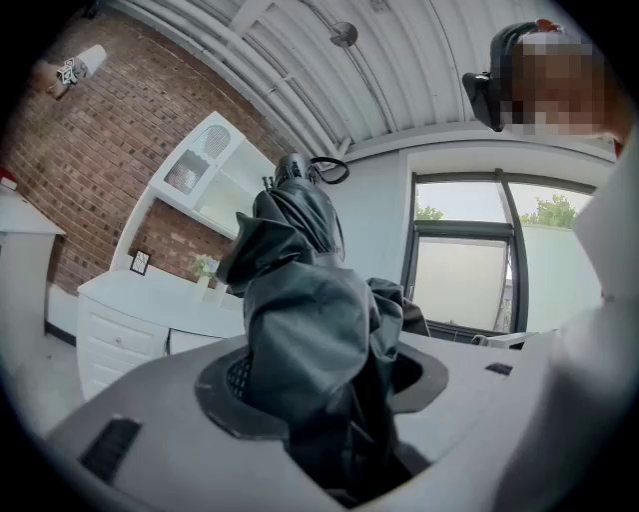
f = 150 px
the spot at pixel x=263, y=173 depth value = 122.0 centimeters
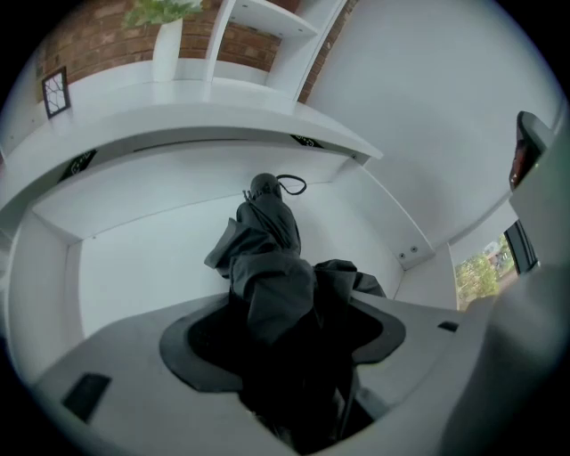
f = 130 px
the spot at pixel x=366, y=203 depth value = 27.5 centimeters
